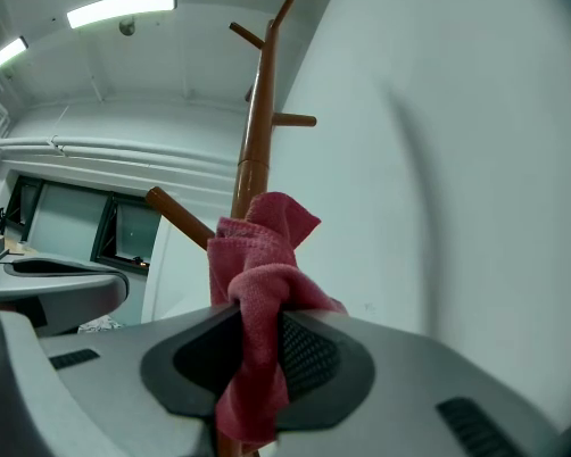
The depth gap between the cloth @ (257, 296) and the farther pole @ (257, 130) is 5.6 centimeters.
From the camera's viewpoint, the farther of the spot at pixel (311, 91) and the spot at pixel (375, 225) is the spot at pixel (311, 91).
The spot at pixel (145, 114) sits 163.5 centimeters from the camera.
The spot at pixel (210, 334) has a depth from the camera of 6.8 centimeters.
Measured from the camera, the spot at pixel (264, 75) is 17.6 centimeters away.
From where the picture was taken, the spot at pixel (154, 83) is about 154.1 centimeters away.
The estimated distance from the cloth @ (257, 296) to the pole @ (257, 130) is 14.5 centimeters.
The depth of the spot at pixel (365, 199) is 36.5 centimeters.
